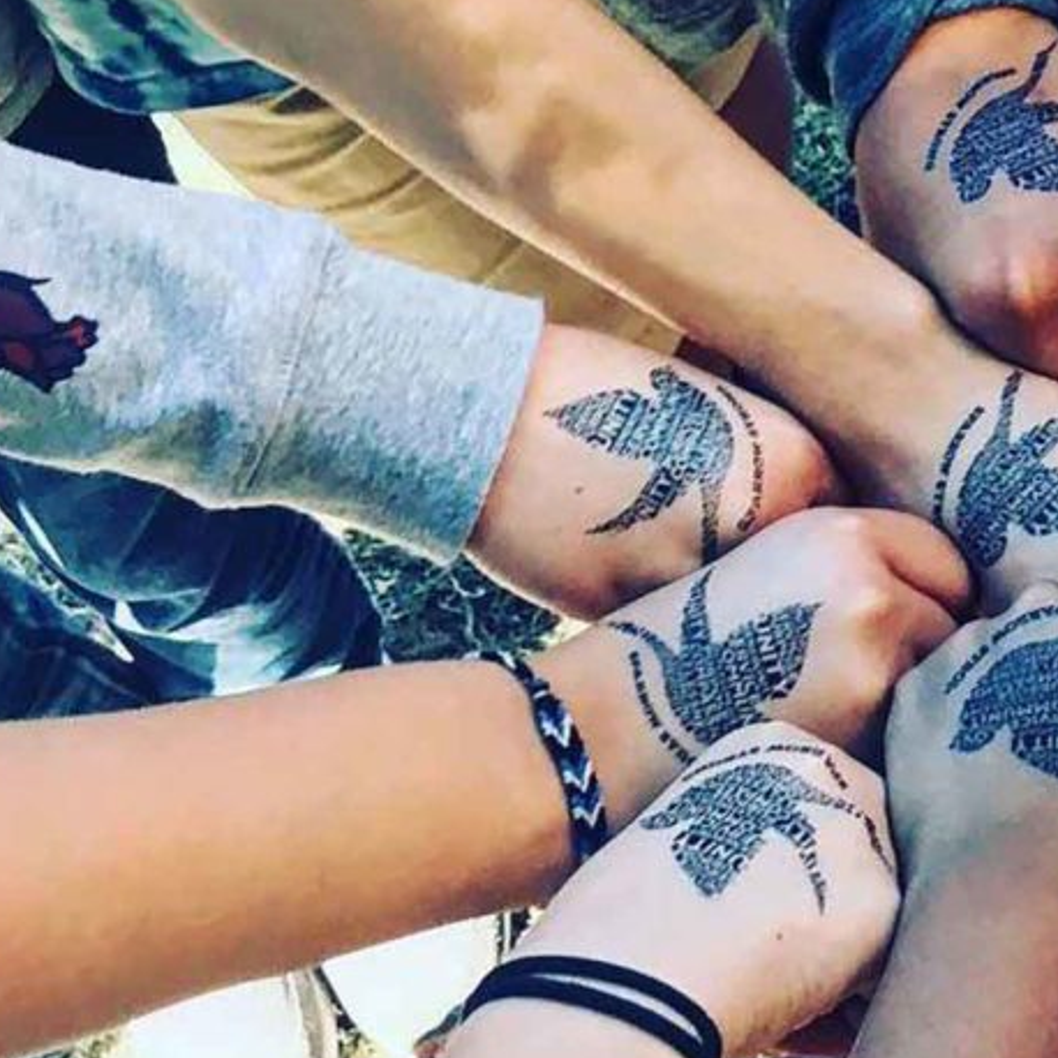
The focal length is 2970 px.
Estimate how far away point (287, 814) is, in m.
0.833
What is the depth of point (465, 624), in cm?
149.1
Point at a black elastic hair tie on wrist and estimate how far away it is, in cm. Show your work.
Pixel: (611, 1003)
Endpoints: (495, 969), (719, 1038)
Apparent size = sqrt((719 - 495)^2 + (1038 - 969)^2) = 234 px
Real size ≈ 6.4 cm
Distance from the camera = focal length * real size / apparent size = 2970 * 6.4 / 234 = 81.2 cm
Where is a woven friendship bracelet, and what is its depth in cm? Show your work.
Pixel: (564, 758)
Endpoints: (513, 652), (599, 848)
Apparent size = sqrt((599 - 513)^2 + (848 - 652)^2) = 214 px
Real size ≈ 6.5 cm
Distance from the camera = focal length * real size / apparent size = 2970 * 6.5 / 214 = 90.2 cm
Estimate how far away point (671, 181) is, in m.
0.972
